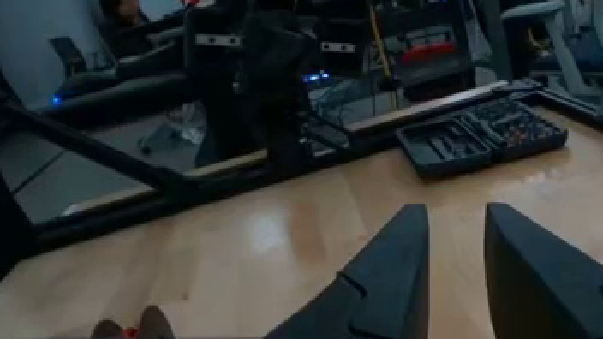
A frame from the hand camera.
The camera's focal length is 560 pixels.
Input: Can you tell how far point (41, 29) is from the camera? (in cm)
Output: The depth is 517.8 cm.
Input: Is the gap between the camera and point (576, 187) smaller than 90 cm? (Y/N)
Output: Y
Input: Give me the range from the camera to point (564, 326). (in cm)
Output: Looks like 6.2 cm.
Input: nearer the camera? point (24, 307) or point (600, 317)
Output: Looks like point (600, 317).
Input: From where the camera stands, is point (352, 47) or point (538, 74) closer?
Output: Going with point (352, 47).
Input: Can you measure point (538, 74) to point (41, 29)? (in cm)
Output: Estimated: 446.1 cm.
